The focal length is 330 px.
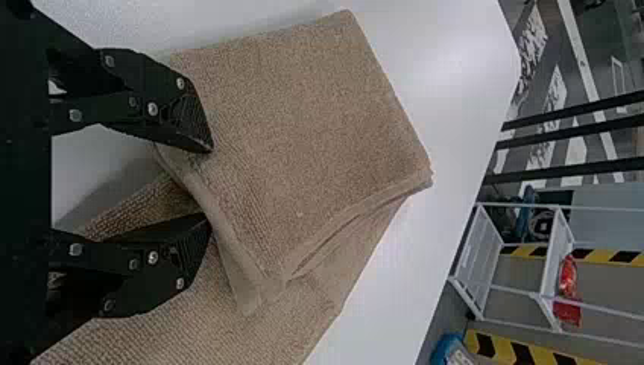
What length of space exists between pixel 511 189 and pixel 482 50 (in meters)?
2.216

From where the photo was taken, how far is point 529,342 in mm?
1657

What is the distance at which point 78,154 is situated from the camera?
0.172 metres

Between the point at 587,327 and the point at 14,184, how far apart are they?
2106 mm

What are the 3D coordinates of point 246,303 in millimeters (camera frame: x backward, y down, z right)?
(-207, 77, -50)

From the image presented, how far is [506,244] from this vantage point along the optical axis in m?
2.140

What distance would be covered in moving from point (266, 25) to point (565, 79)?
4651mm

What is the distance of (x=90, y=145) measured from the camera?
0.176 m

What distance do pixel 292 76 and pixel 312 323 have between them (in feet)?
0.598

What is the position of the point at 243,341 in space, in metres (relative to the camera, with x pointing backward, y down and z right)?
(-0.210, 0.102, -0.053)

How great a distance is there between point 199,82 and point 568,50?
5.125 m

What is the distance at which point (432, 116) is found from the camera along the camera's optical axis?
1.292 feet

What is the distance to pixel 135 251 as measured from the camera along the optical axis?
128mm

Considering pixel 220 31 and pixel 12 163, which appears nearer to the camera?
pixel 12 163

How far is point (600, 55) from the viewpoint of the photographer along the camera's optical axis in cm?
513.2

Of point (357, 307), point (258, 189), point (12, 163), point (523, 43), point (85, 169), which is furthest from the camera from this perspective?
point (523, 43)

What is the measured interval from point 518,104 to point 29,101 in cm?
327.7

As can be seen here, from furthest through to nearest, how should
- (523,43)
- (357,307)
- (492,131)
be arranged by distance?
1. (523,43)
2. (492,131)
3. (357,307)

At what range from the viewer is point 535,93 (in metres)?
3.108

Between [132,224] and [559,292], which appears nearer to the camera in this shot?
[132,224]

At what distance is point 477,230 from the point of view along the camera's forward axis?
6.376 feet

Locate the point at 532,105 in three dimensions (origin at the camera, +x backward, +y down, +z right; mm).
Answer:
(-3015, -694, 1893)
